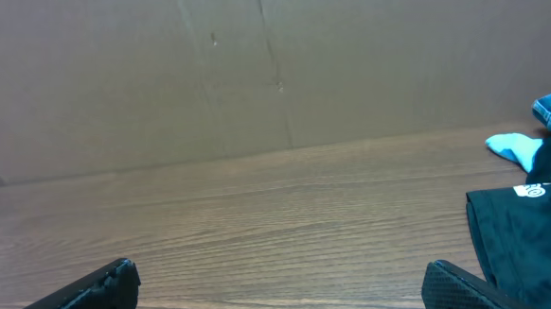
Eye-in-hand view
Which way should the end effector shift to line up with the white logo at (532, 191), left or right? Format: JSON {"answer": "right"}
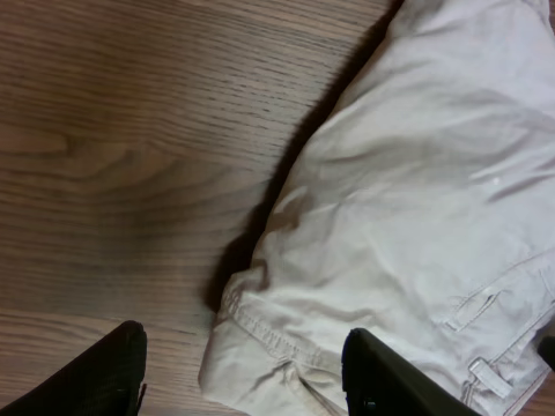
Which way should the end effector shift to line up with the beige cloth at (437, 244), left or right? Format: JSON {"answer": "right"}
